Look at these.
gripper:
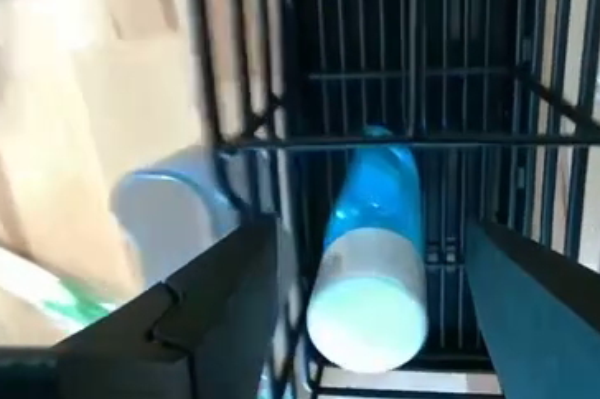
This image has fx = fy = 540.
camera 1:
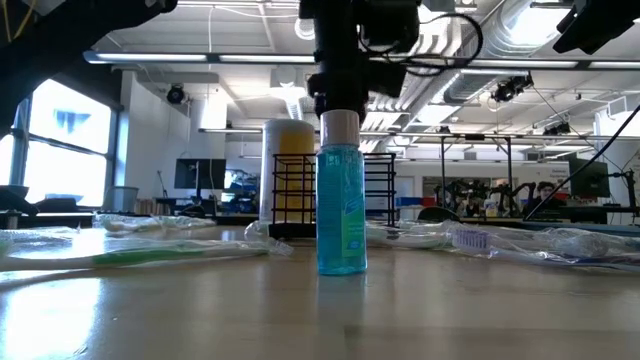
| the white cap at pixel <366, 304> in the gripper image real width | 2.1 cm |
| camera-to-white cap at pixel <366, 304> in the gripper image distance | 10.0 cm |
